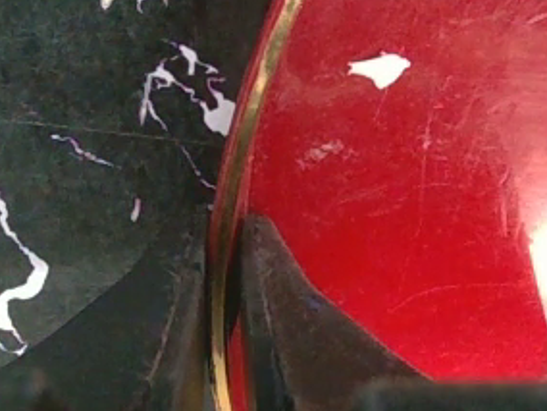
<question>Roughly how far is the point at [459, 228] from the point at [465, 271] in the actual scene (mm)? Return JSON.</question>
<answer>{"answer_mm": 12}</answer>
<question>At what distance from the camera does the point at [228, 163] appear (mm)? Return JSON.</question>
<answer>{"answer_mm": 129}</answer>
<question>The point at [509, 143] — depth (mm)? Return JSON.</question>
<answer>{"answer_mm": 149}</answer>
